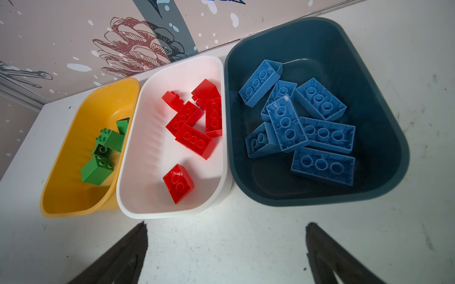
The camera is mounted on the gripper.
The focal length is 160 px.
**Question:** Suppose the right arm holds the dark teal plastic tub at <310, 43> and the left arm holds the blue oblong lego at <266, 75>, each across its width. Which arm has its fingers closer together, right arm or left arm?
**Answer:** Left arm.

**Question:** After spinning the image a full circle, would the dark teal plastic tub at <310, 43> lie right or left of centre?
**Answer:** Right.

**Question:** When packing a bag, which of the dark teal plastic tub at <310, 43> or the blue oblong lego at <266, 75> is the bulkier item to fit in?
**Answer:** The dark teal plastic tub.

